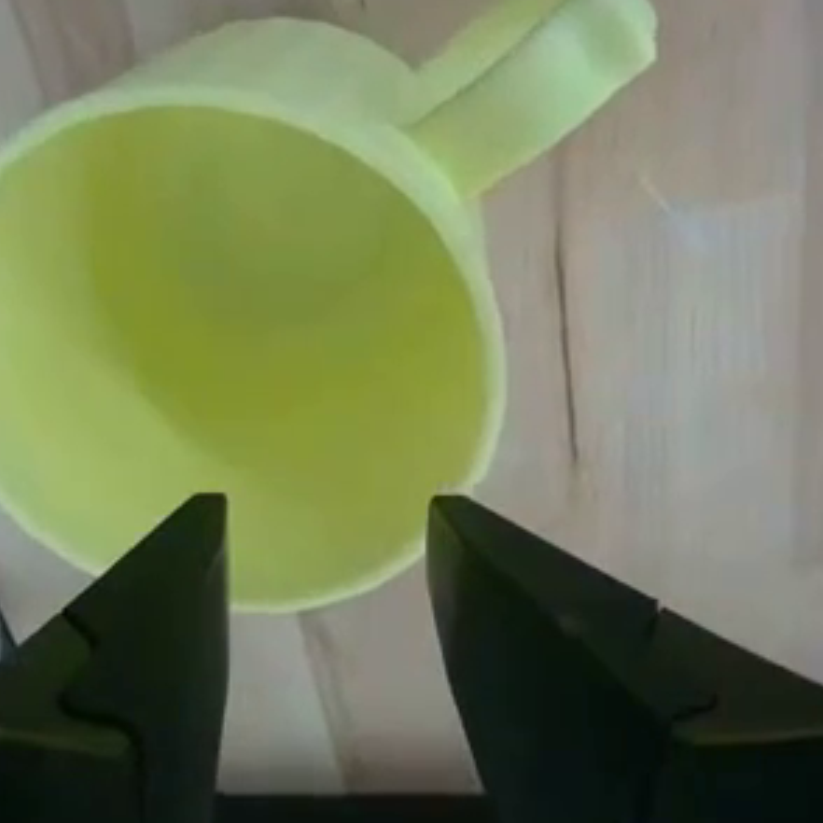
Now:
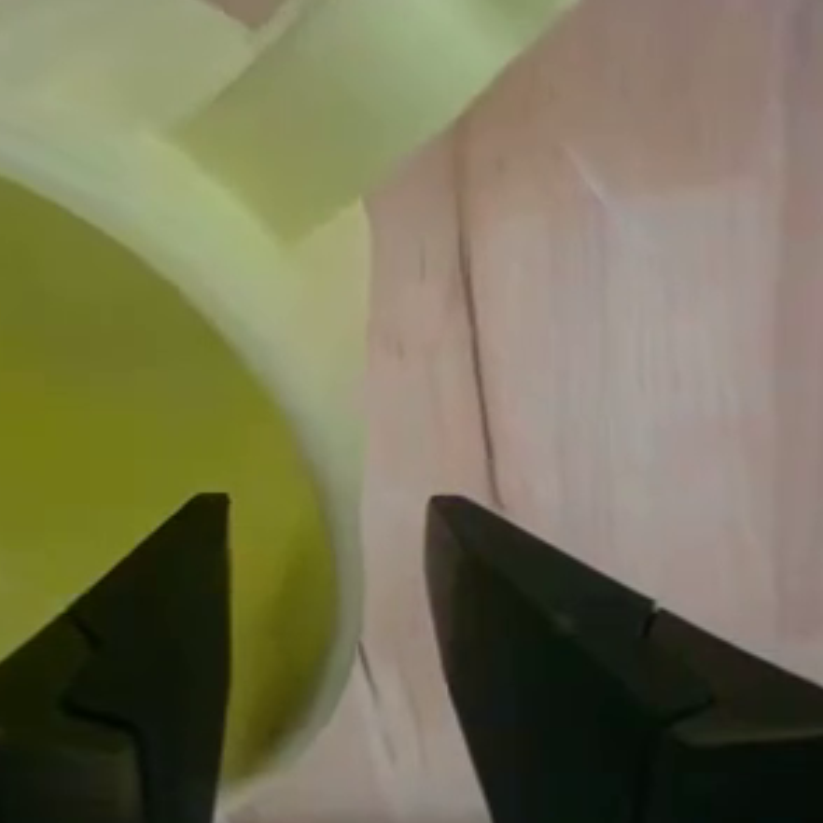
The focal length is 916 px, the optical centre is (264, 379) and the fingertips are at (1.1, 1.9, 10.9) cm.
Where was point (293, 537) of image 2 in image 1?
[460, 444]
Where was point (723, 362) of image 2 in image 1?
[757, 342]
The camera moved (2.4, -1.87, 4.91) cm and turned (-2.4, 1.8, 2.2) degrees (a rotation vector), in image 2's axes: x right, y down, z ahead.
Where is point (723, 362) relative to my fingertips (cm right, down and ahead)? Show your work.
In image 1: (757, 342)
Lens distortion: small
Corrected for the turn = (757, 342) rotated by (2.4, -1.8, -2.2) degrees = (719, 286)
Disparity in y = 286 − 362 = -76 px
Pixels from centre = 286 − 379 = -93 px
Depth = (focal length × move down − pixels from centre × move ahead) / disparity = (916 × (-1.87) − (-93) × 4.91) / (-76) = (-1712.92 − (-456.63)) / (-76) = -1256.29 / (-76) = 16.5 cm
Right of the camera = (x − centre x) × depth / focal length = (723 − 264) × 16.5 / 916 = 8.3 cm
Down from the camera = (y − centre y) × depth / focal length = (362 − 379) × 16.5 / 916 = -0.3 cm
From the fingertips = (right, down, depth) − fingertips = (8.3, -0.3, 16.5) − (1.1, 1.9, 10.9) = (7.2, -2.2, 5.6) cm
Is that point where the fingertips would close? no
